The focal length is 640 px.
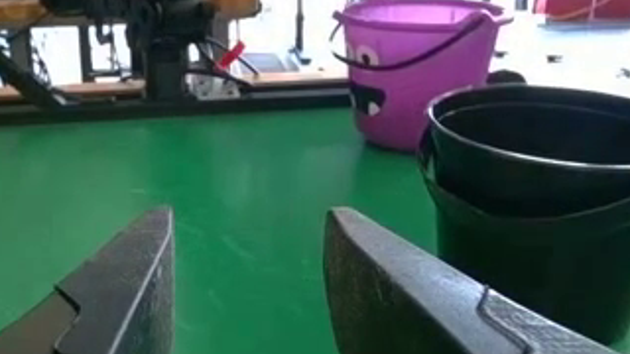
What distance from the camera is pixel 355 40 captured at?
2.073ft

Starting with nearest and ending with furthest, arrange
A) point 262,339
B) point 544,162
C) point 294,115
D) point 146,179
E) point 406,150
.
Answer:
point 544,162, point 262,339, point 146,179, point 406,150, point 294,115

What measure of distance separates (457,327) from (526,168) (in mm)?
282

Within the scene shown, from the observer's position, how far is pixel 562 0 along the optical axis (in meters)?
4.576

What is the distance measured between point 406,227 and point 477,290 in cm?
43.7

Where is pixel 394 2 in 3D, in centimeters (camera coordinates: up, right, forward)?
(19.3, 8.6, 72.4)

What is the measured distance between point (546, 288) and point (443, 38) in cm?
28.0

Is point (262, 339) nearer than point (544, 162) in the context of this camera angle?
No

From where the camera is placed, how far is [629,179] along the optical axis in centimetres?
33.1

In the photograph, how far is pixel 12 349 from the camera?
6.0 centimetres

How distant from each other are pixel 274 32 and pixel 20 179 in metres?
3.280

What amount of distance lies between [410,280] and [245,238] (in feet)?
1.378

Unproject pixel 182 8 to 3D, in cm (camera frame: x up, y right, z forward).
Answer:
(19.2, -15.1, 70.7)

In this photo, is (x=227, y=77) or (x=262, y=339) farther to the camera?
(x=227, y=77)

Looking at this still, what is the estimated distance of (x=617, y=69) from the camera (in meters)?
3.649

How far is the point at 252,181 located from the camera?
0.597 meters

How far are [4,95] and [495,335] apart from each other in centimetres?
86.0

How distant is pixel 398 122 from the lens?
2.114ft

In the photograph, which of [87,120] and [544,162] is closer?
[544,162]

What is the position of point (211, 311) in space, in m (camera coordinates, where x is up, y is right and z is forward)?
(-0.084, -0.066, 0.404)

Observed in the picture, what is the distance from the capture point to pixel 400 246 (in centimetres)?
9.3

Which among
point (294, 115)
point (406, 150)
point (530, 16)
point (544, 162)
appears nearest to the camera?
point (544, 162)

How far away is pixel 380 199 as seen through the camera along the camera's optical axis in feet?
1.858
